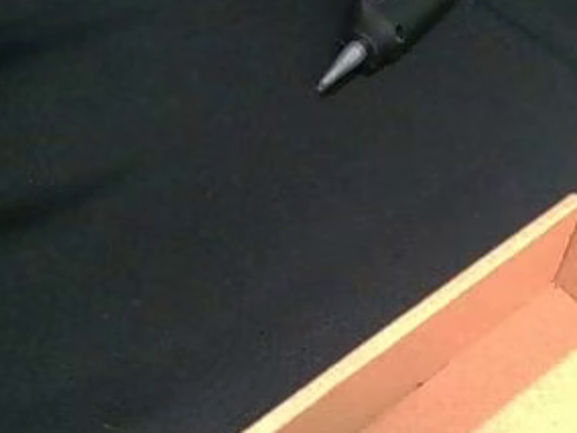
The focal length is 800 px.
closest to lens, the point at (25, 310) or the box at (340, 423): box at (340, 423)
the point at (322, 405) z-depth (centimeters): 20.7
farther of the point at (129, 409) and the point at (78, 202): point at (78, 202)
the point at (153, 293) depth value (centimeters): 27.2
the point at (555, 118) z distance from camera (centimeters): 33.1
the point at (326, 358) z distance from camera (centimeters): 25.7
